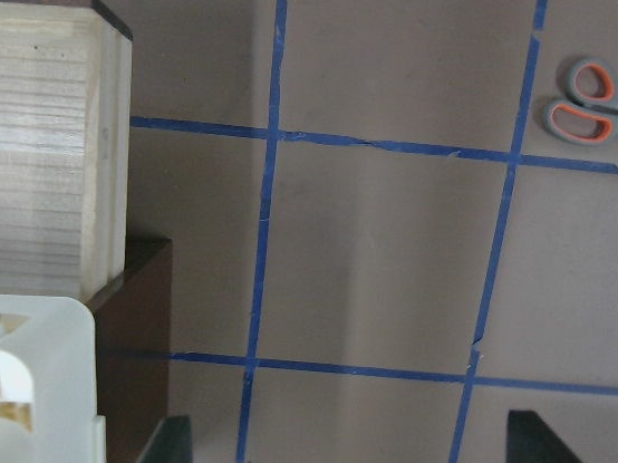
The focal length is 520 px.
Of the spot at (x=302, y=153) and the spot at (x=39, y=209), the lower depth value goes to the spot at (x=39, y=209).
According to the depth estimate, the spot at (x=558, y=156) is 51.2 centimetres from the camera.
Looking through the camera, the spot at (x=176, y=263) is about 52.6 centimetres away.
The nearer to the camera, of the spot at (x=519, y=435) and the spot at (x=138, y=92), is the spot at (x=519, y=435).
